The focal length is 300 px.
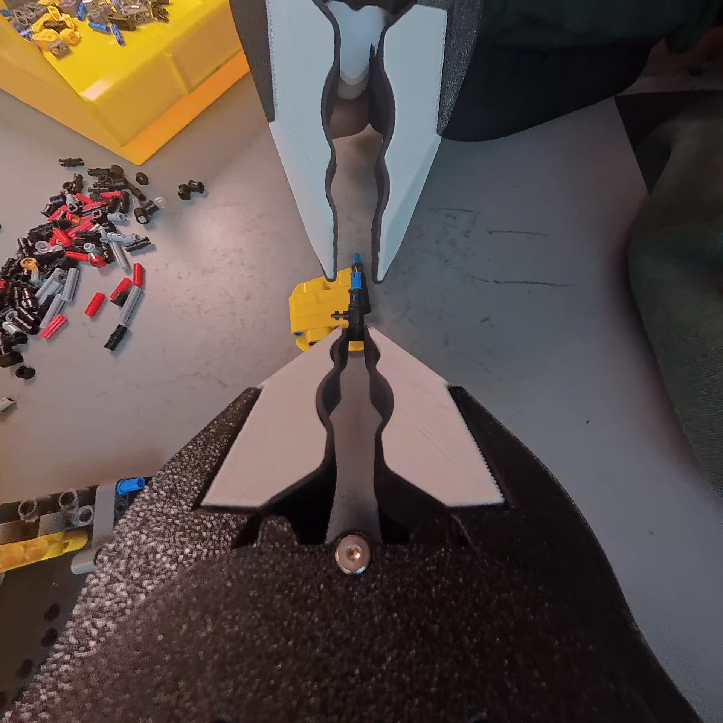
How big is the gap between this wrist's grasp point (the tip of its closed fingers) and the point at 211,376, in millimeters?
92

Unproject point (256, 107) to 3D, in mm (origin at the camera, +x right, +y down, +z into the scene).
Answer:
(-85, -207, 246)

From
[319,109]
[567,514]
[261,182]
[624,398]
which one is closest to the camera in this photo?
[567,514]

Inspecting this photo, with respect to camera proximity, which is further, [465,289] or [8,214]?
[8,214]

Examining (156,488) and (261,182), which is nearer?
(156,488)

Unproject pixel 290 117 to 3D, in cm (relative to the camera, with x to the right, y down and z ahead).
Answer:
(-2.8, -9.6, 12.0)

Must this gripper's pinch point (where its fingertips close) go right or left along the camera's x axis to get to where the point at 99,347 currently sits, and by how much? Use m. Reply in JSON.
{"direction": "left", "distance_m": 0.158}

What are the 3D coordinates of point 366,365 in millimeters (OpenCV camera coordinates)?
(2, 2, 134)

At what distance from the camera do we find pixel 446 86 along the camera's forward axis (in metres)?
0.122

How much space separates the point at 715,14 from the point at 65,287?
48.4 cm

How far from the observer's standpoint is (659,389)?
0.519ft

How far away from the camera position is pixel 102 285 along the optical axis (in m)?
0.198

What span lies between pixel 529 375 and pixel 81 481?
24.3 cm

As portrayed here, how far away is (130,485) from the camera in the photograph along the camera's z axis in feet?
0.415

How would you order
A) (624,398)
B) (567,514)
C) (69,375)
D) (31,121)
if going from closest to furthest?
(567,514) → (624,398) → (69,375) → (31,121)

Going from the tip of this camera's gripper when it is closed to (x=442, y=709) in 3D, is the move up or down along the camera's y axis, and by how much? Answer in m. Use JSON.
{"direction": "down", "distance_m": 0.057}

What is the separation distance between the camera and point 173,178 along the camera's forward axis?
0.225 m

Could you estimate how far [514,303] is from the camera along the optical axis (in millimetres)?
179

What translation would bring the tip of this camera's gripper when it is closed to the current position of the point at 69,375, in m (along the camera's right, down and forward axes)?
(-0.172, 0.023, 0.026)

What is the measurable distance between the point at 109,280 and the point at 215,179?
4.02 inches

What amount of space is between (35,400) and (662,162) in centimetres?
41.8

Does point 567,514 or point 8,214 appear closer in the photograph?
point 567,514

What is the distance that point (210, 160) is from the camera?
0.752 ft

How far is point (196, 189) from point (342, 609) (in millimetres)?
259

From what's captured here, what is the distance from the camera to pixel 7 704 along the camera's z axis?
110 millimetres

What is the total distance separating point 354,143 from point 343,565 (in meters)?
0.266

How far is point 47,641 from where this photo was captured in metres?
0.116
